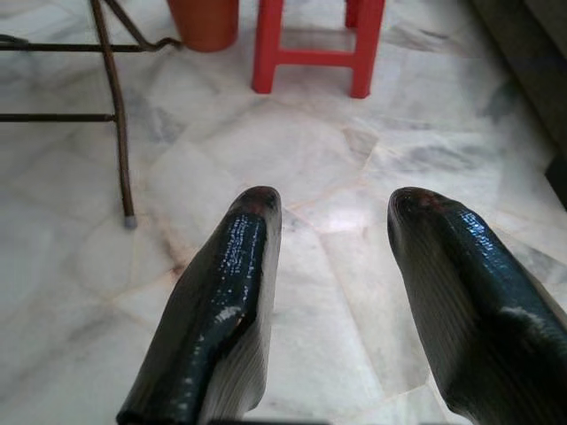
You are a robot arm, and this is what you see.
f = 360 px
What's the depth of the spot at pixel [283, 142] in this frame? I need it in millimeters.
896 millimeters
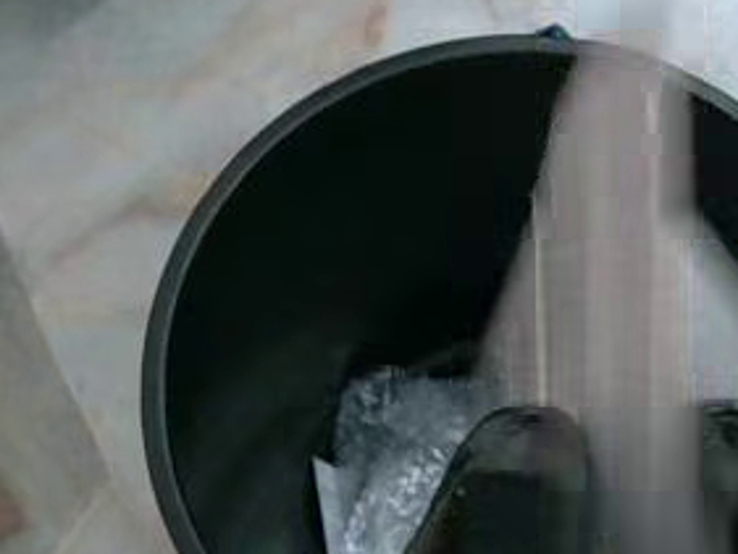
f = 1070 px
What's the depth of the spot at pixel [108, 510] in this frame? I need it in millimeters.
666 millimeters
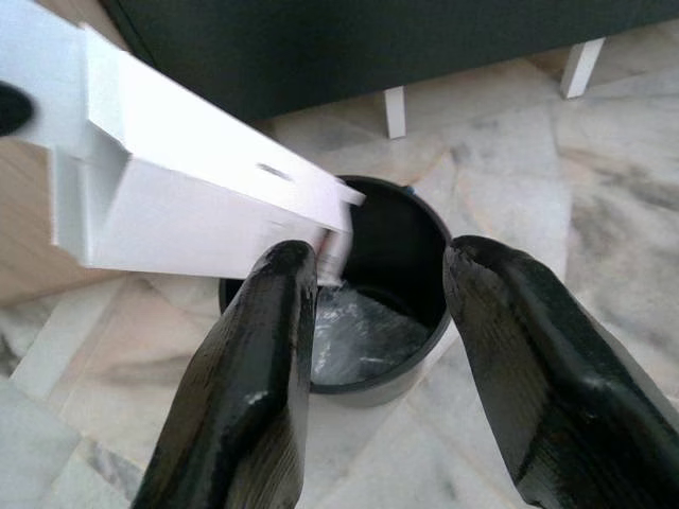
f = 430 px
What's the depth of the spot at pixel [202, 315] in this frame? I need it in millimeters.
827 millimeters
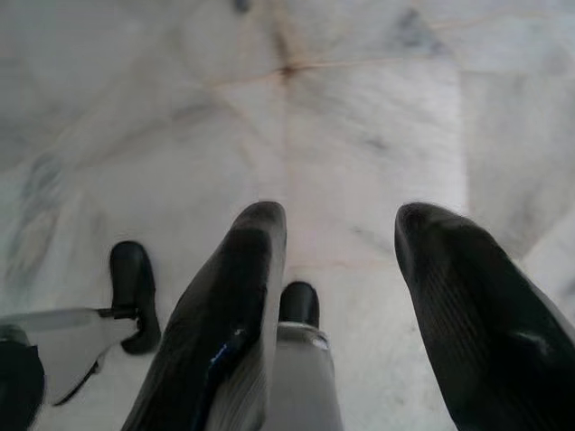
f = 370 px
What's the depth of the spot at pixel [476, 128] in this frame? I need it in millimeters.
648 millimeters
